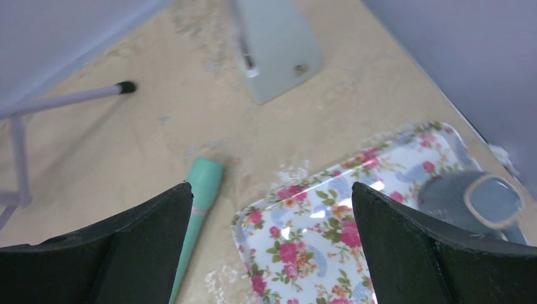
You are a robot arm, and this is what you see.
Q1. After giving the photo a quarter turn to the right, is the gripper above or below the grey-blue mug located at x=470, y=199?
A1. above

Q2. If the gripper visits the grey-blue mug located at x=470, y=199 and then comes home, is the outward part of the trip rightward as seen from the wrist camera?
A2. yes

